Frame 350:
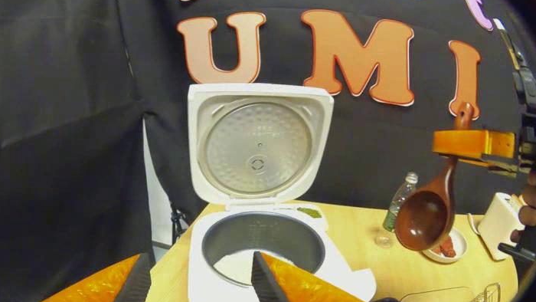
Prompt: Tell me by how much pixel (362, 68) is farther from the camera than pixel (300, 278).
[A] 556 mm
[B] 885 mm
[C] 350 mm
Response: A

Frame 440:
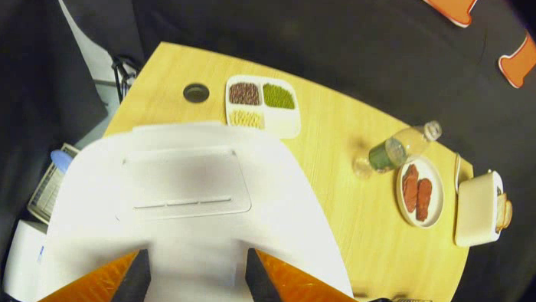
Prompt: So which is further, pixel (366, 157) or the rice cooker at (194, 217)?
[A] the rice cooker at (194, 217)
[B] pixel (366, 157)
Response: B

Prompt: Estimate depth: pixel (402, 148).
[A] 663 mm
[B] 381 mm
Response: B

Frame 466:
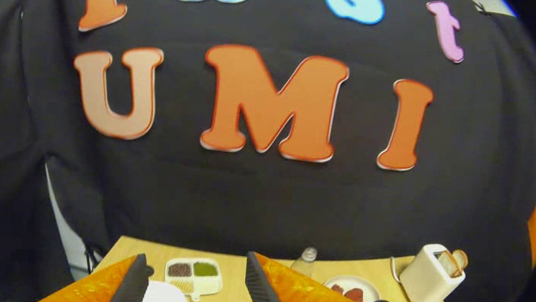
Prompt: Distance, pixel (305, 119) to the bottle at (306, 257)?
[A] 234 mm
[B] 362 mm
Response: B

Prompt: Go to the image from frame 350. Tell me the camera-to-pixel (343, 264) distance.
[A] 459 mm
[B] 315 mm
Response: B

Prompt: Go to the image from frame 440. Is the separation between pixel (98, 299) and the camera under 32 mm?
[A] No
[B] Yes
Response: A

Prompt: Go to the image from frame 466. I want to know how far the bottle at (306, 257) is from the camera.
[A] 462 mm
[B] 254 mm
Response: A

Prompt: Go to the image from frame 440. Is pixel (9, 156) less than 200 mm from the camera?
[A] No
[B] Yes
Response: A

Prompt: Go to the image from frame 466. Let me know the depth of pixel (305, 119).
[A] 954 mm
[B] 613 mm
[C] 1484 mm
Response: B

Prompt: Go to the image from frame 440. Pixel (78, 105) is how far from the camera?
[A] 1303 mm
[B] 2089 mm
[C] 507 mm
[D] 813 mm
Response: D

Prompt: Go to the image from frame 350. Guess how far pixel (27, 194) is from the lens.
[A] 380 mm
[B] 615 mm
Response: A

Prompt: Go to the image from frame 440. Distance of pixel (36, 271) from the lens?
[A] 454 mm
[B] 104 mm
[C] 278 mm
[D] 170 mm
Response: A

